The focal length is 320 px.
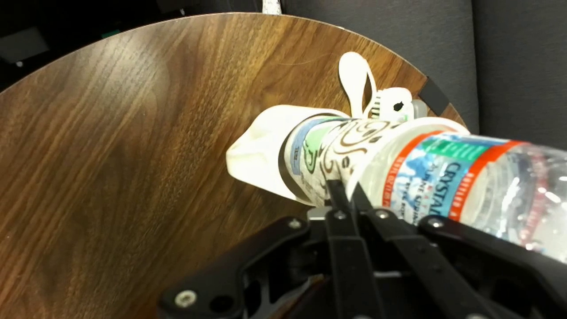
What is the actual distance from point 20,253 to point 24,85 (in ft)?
0.48

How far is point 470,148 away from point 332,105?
24.6cm

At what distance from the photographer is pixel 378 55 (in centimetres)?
38.0

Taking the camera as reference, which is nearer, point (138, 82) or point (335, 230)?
point (335, 230)

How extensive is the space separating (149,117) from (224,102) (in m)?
0.07

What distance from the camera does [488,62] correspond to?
1276 millimetres

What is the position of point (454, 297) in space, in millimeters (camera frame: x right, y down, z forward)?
(39, 32, 76)

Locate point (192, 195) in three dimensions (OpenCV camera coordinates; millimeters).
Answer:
(-96, 34, 334)

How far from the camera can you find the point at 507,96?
126.5 centimetres

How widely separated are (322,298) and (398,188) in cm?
7.9

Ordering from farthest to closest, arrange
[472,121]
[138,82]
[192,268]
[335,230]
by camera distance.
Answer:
1. [472,121]
2. [192,268]
3. [138,82]
4. [335,230]

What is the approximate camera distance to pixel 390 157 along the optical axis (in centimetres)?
15.6

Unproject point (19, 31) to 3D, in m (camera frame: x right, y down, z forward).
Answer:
(-0.788, -0.388, 0.964)

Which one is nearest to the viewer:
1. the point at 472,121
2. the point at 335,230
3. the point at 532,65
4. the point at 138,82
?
the point at 335,230

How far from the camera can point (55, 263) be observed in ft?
0.99

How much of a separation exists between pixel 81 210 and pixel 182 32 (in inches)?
7.44

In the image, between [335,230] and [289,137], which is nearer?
[335,230]

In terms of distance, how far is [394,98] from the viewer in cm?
37.1

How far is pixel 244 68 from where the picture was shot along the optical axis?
12.79 inches

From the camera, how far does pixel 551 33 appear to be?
1.07 m

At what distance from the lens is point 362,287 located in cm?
8.0

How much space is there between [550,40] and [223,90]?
1.25 m

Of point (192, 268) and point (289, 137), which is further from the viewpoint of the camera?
point (192, 268)
